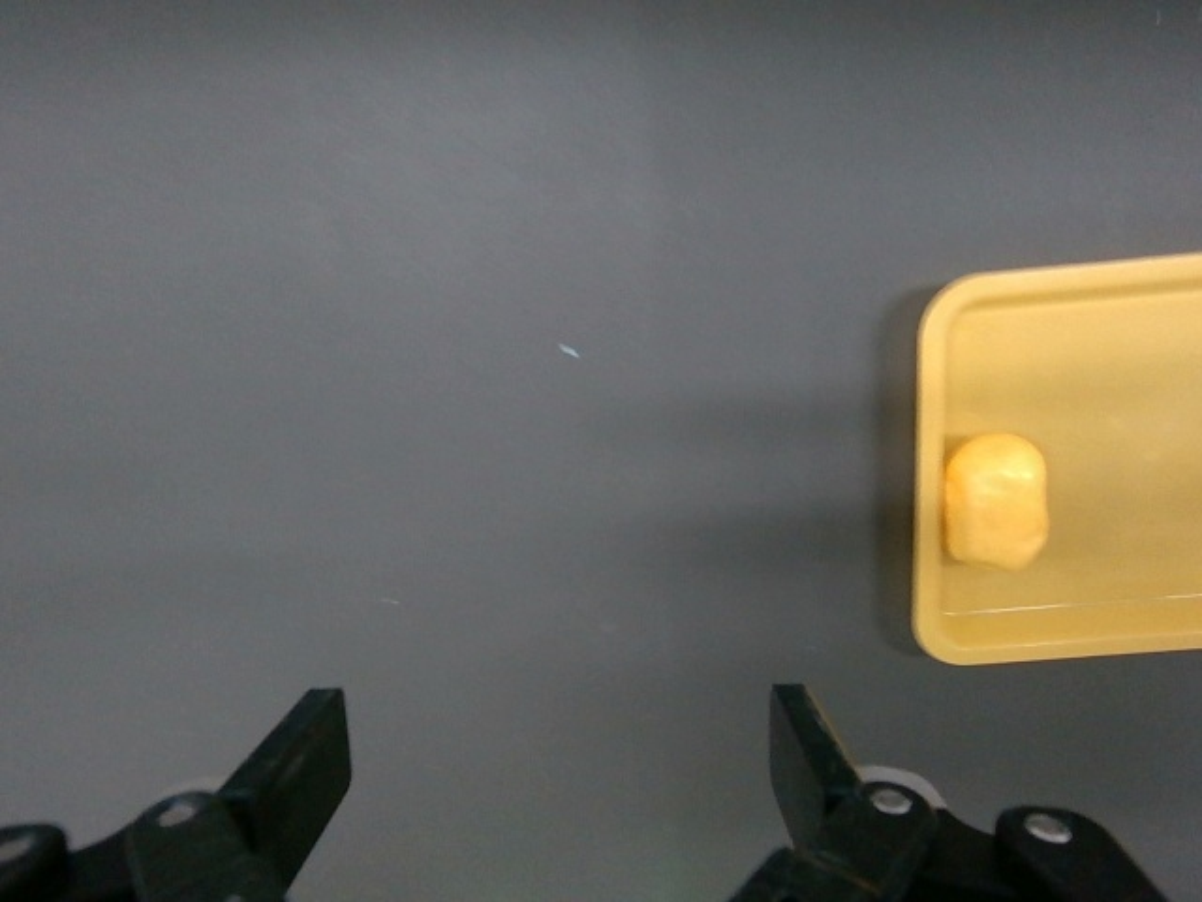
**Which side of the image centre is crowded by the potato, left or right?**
right

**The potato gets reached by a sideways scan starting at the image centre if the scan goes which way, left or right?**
right

